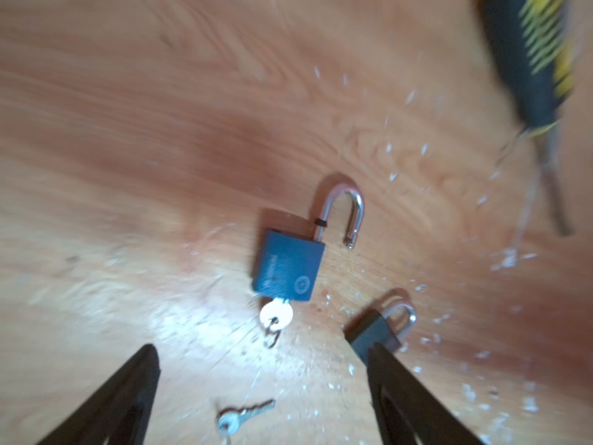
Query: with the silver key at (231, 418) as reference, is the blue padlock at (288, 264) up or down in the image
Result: Up
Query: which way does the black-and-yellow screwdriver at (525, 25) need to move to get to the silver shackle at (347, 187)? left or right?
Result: Left
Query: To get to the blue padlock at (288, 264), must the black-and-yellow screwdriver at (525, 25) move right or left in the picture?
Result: Left
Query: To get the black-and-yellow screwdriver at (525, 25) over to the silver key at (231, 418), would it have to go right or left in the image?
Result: Left
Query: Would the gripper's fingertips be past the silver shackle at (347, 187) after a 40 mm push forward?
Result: No
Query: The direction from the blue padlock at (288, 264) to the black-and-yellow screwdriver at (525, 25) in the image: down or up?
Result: Up
